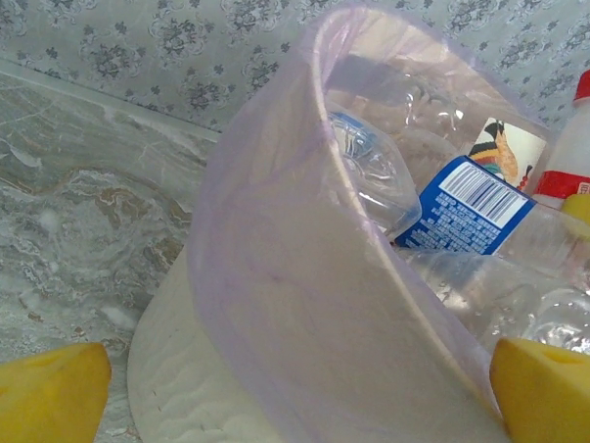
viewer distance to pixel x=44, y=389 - 7.2 centimeters
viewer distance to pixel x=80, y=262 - 34.3 centimeters
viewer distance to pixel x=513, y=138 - 23.6 centimeters
